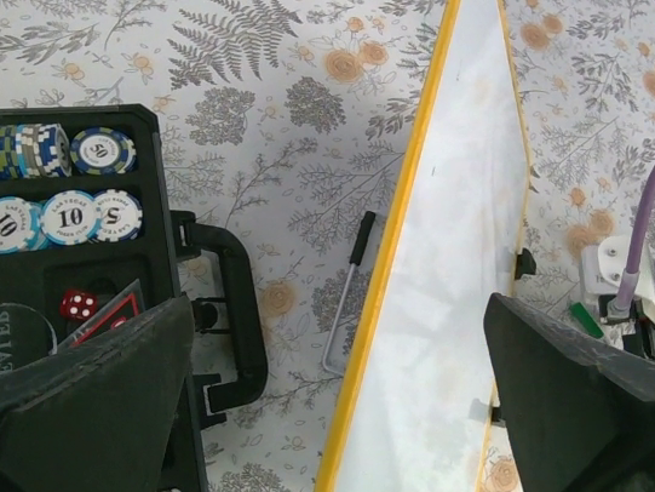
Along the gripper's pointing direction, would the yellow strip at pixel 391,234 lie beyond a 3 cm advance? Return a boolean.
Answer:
true
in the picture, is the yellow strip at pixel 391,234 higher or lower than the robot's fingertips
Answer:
higher
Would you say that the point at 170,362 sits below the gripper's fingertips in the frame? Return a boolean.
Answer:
true
